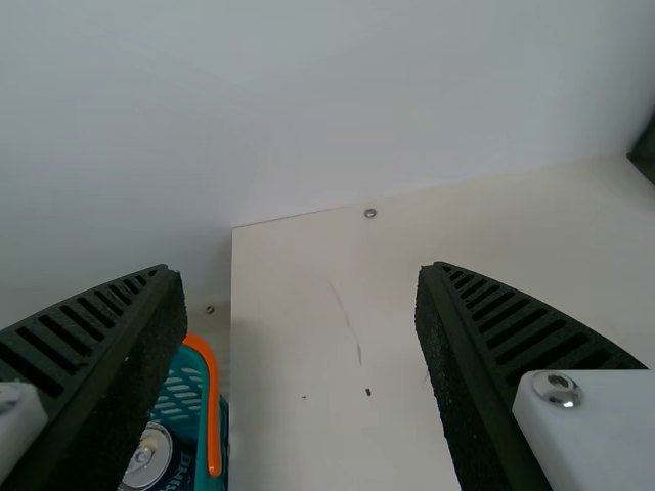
Which one is farther, camera-wise: point (38, 123) or point (563, 431)? point (38, 123)
Estimate the camera's range to the can at (150, 456). Measure in meters. 0.336 m
What is the distance between the camera and point (445, 256) (meters)? 0.426 m
Point (505, 165) from the can at (150, 456), distance (meters)? 0.469 m
Find the depth of point (22, 68). Measure in meters. 0.314 m
closer to camera: point (530, 70) or point (505, 165)? point (530, 70)
Need depth of point (330, 330) from the camera. Measure in meters. 0.395 m
